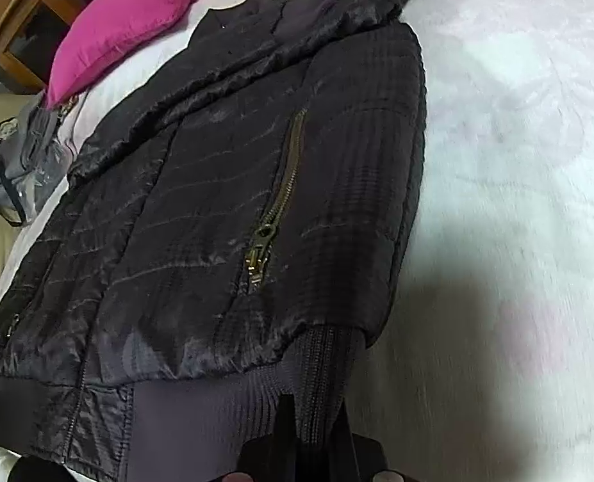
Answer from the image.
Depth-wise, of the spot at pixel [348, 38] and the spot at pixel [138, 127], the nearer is the spot at pixel [348, 38].
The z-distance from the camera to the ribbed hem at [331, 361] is 10.8cm.
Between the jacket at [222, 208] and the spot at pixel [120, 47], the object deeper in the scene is the spot at pixel [120, 47].
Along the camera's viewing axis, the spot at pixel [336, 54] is 27.9cm out.
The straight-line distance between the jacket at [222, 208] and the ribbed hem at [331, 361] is 15.1cm.
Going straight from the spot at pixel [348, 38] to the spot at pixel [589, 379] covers 28.3cm.
